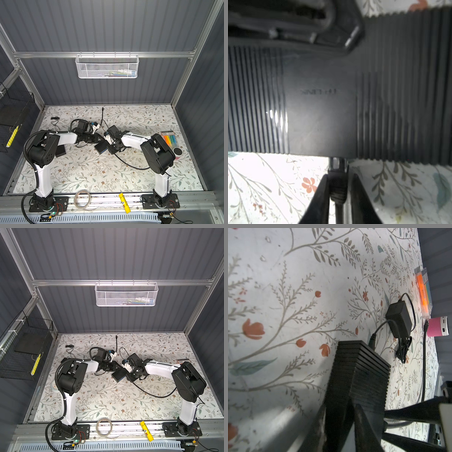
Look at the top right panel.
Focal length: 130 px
Operator: For this image, determine the depth of the black plug at pixel (338,184). Round it. Reply in plain English.
Robot: The estimated depth of the black plug at pixel (338,184) from the camera is 8 cm.
